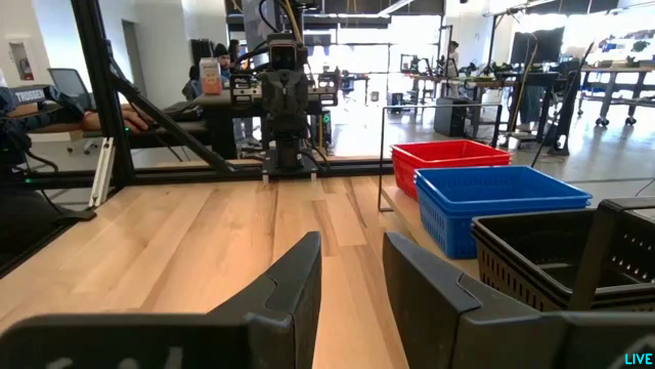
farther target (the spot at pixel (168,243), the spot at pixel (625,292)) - the spot at pixel (168,243)
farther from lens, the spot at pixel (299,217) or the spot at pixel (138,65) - the spot at pixel (138,65)
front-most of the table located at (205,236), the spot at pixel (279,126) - the table located at (205,236)
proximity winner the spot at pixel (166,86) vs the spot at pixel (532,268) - the spot at pixel (532,268)
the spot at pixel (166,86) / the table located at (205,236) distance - 188.8 inches
